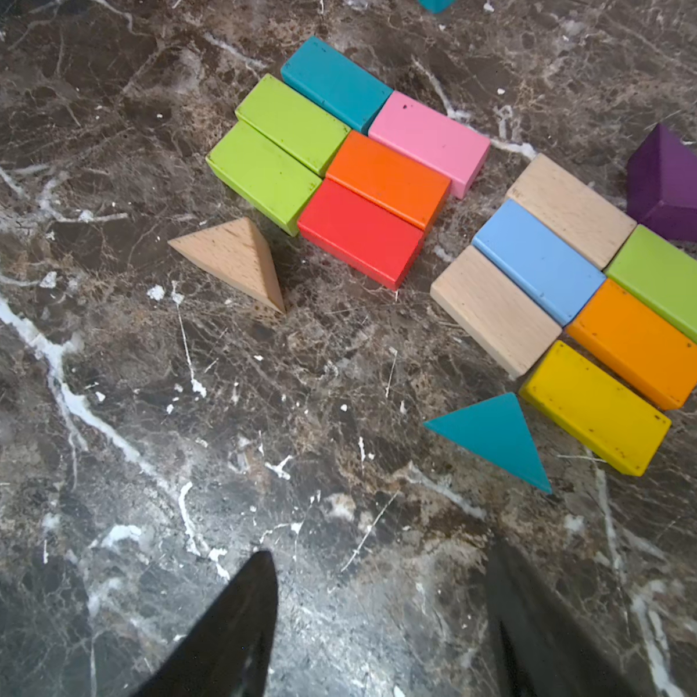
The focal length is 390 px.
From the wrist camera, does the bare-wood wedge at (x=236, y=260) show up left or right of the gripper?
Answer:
left
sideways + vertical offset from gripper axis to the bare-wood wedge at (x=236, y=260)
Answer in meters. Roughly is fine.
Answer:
0.07 m left, 0.04 m up
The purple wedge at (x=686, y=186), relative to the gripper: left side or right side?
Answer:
right
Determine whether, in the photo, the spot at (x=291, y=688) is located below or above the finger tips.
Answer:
below
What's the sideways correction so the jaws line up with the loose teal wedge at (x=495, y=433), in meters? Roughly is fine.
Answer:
0.04 m right
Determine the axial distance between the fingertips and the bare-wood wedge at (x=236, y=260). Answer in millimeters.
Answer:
around 117 mm
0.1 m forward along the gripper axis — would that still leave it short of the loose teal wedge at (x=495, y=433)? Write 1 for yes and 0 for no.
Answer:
0
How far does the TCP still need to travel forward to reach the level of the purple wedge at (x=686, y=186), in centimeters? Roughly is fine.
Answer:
around 13 cm
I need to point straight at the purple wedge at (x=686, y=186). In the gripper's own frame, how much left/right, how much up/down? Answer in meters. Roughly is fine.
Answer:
0.14 m right, 0.07 m up
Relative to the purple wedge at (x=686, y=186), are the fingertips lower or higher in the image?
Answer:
lower
